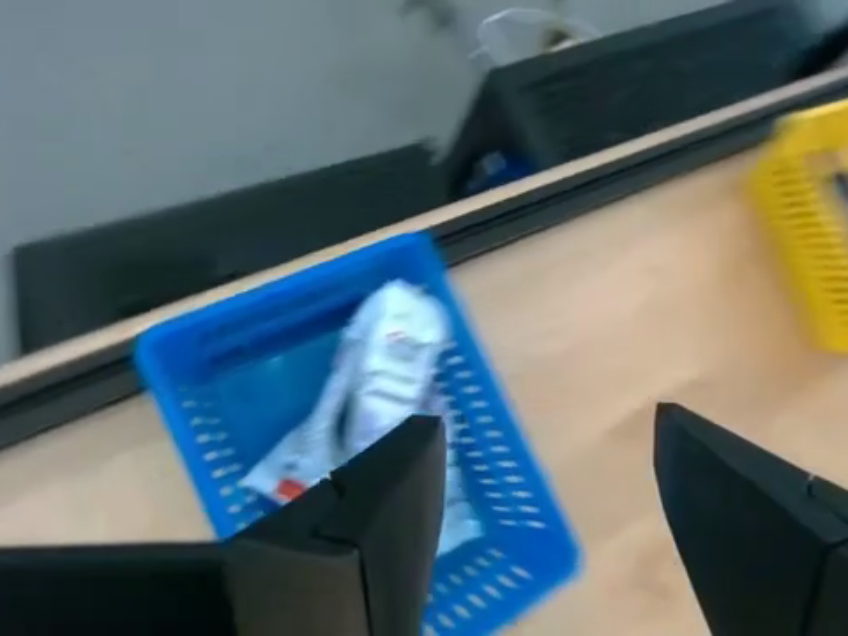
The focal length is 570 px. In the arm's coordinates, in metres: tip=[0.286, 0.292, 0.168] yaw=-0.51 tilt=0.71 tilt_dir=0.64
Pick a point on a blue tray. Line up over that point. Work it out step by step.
Blue tray: at (232, 361)
Going straight down, the gripper lands at: (394, 464)
Gap right in the image ≈ -0.073 m
Gap up in the image ≈ 0.040 m
Image right, in the arm's axes = (cos(yaw), sin(yaw)) = (cos(-0.51), sin(-0.51)) = (0.873, -0.488)
Image up, in the arm's axes = (-sin(yaw), cos(yaw)) = (0.488, 0.873)
Move = gap right × image right + gap up × image up = -0.073 × (0.873, -0.488) + 0.040 × (0.488, 0.873) = (-0.044, 0.071) m
Goal = tip + move = (0.286, 0.292) + (-0.044, 0.071) = (0.242, 0.363) m
Length of the move = √((-0.044)² + 0.071²) = 0.084 m
Lined up already (within 0.02 m)? 0.084 ≥ 0.02, so no
